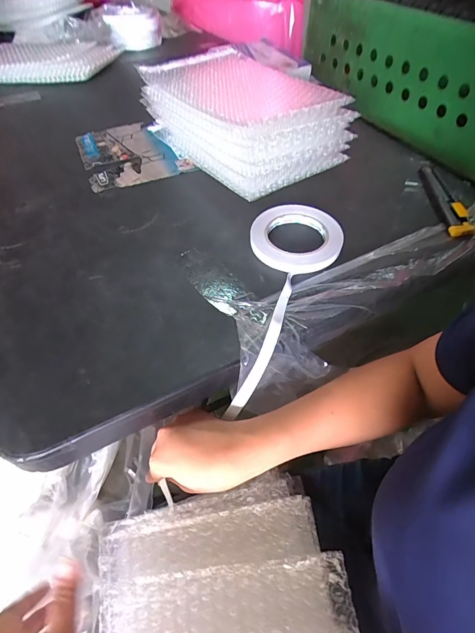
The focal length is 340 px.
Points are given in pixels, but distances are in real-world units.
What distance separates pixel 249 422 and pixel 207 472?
0.060 metres

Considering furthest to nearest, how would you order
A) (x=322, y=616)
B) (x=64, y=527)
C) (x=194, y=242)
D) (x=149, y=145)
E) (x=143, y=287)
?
(x=64, y=527), (x=149, y=145), (x=194, y=242), (x=143, y=287), (x=322, y=616)

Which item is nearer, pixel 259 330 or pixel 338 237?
pixel 259 330

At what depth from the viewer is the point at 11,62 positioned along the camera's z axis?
808 mm

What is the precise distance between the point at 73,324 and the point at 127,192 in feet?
0.837

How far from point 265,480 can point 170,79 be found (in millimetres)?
592

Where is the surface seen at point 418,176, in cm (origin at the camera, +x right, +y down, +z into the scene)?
(28.8, -22.1, 53.8)

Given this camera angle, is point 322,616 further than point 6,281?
No

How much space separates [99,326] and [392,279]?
13.26 inches

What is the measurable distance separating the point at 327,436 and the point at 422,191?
16.15 inches

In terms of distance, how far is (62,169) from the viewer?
0.561 m

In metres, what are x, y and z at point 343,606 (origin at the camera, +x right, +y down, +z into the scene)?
(0.086, 0.236, 0.275)

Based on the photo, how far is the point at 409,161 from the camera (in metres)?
0.577

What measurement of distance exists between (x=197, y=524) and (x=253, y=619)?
0.085 m

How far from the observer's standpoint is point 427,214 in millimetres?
481

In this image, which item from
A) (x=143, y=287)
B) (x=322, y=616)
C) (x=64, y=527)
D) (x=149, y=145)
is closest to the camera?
(x=322, y=616)

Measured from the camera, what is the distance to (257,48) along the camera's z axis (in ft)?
2.585

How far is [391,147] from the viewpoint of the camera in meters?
0.616

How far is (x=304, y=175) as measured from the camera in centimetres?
51.1

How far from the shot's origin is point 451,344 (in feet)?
0.921

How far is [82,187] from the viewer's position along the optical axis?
20.60 inches

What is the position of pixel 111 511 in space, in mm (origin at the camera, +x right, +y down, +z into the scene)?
(-257, 399, 695)

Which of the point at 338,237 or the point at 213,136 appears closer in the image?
the point at 338,237
